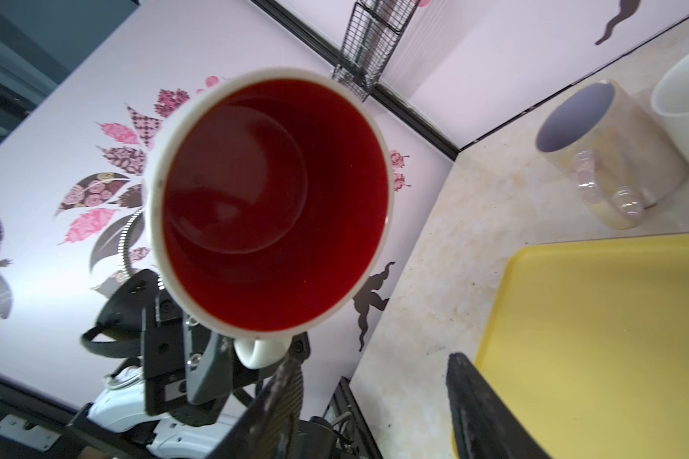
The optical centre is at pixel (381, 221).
Question: Find the displacement vector from the gripper fingertips to the mug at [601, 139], in millimeters, with components along the camera axes, x right, y down, z forward.
Answer: (218, -117, 163)

